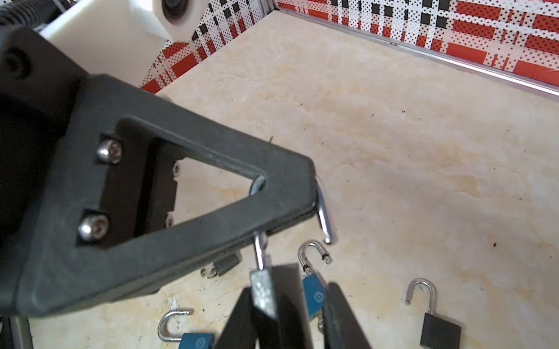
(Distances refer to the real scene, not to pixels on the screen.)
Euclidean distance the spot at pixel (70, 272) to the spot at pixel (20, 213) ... 0.023 metres
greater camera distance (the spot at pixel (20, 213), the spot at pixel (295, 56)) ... The spot at pixel (295, 56)
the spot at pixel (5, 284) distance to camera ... 0.080 metres
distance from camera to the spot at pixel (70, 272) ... 0.079 metres
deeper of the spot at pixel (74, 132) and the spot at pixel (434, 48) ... The spot at pixel (434, 48)
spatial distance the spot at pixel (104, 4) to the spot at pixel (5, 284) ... 0.093 metres
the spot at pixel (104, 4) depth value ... 0.110 metres
